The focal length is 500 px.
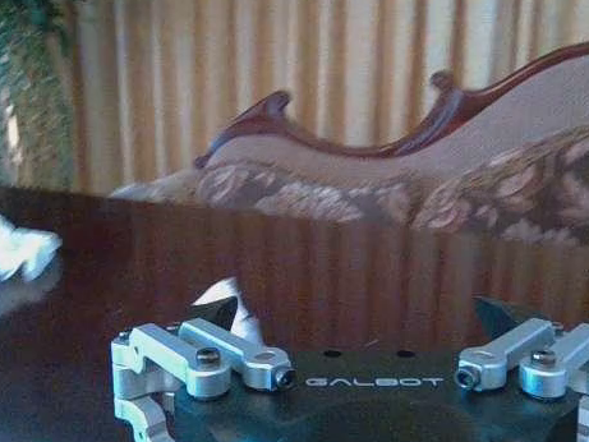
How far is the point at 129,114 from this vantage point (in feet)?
8.470

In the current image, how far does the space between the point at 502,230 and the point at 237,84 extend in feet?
5.023

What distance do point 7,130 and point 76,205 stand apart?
181.0 cm

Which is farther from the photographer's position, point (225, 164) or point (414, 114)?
point (414, 114)

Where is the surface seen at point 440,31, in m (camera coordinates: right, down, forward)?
(0.597, -0.779, 1.966)

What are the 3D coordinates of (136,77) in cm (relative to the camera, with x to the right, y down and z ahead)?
(-79.1, -72.5, 253.2)

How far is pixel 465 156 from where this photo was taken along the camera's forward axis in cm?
152.8

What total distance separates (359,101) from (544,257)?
73.14 inches

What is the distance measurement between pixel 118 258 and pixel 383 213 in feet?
3.689

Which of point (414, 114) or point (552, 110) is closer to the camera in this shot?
point (552, 110)

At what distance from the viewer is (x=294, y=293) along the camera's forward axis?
362 mm

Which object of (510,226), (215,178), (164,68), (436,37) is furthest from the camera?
(164,68)

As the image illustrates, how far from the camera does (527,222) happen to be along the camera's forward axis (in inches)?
50.20

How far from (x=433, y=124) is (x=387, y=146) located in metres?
0.172

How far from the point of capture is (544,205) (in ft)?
4.141

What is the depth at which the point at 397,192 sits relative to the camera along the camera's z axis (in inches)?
59.27

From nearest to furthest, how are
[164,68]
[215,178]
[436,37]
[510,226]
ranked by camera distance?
[510,226] < [215,178] < [436,37] < [164,68]

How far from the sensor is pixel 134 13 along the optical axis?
2453 mm

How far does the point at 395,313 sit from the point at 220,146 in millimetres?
1603

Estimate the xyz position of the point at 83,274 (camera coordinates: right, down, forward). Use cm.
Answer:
(-16.3, 4.1, 40.5)

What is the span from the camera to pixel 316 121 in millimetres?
2280

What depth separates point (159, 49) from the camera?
8.033 ft

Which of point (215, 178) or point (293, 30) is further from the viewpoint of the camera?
point (293, 30)
